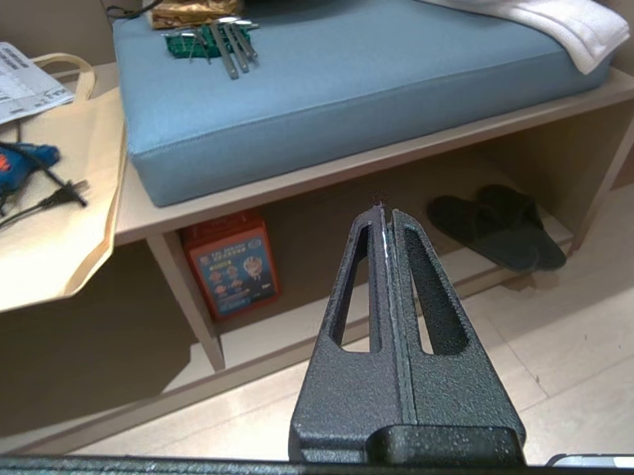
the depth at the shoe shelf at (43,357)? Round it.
81 cm

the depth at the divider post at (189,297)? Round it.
62 cm

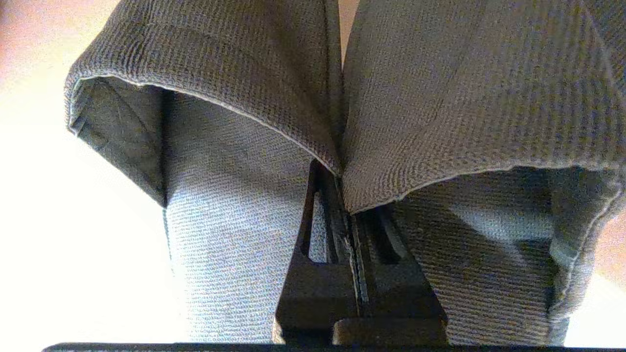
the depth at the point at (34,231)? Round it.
41 cm

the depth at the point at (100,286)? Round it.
35 cm

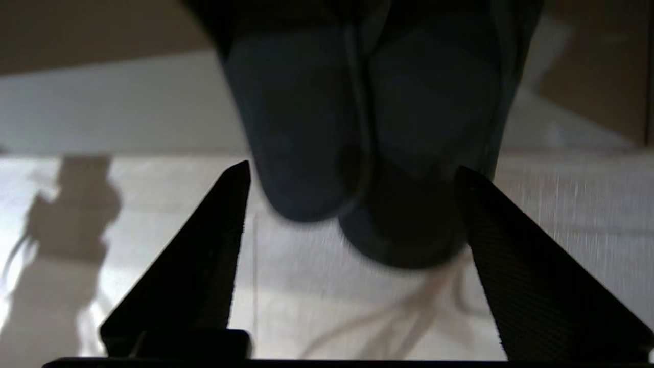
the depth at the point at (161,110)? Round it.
23 cm

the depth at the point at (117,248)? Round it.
36 cm

